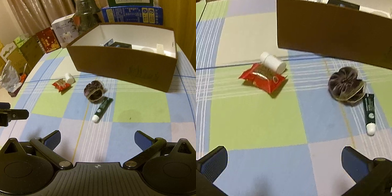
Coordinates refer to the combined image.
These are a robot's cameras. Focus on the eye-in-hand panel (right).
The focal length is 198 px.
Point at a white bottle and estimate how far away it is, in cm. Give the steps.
Pixel: (272, 61)
Opposite edges: (259, 56), (285, 70)
Apparent span = √((285 - 259)² + (70 - 56)²) = 30 px
Actual span ≈ 5.3 cm
Distance from the camera = focal length × actual span / apparent span = 198 × 5.3 / 30 = 35.0 cm
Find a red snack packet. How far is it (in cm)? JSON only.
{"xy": [262, 79], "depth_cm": 32.2}
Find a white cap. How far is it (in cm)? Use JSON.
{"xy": [371, 129], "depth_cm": 28.3}
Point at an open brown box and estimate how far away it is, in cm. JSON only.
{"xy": [355, 38], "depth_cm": 33.0}
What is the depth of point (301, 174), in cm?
25.8
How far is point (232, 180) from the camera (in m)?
0.250
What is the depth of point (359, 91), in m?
0.314
